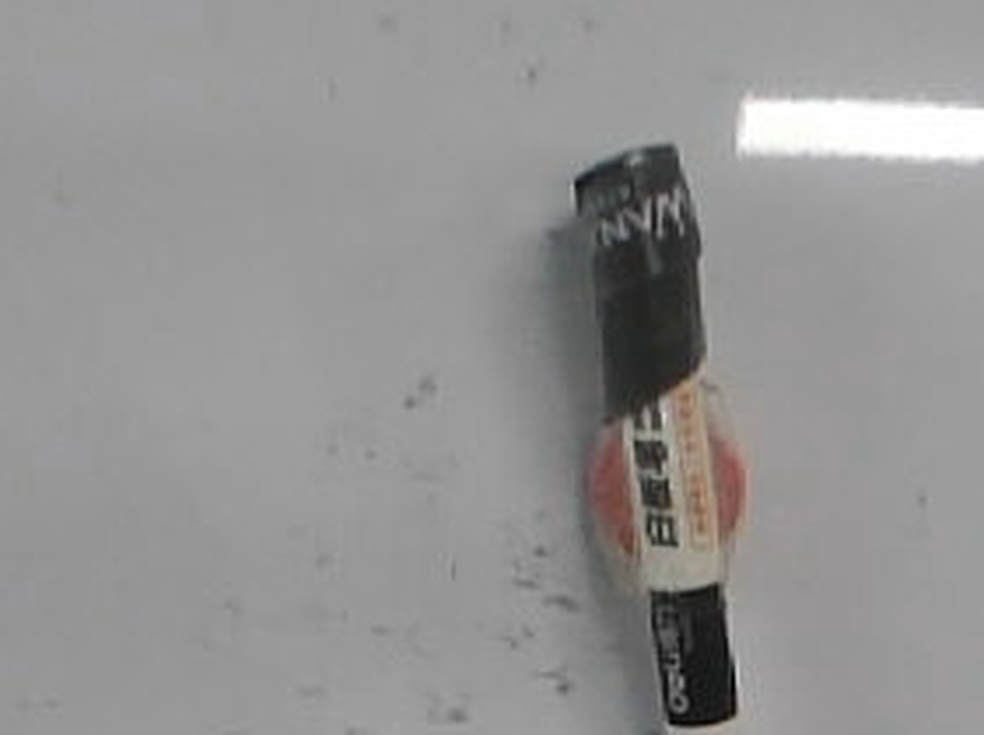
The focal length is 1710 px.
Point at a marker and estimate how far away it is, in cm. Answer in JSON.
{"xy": [670, 463], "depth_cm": 31.3}
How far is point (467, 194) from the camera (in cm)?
32.9
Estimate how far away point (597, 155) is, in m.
0.327
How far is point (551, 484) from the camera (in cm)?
34.3
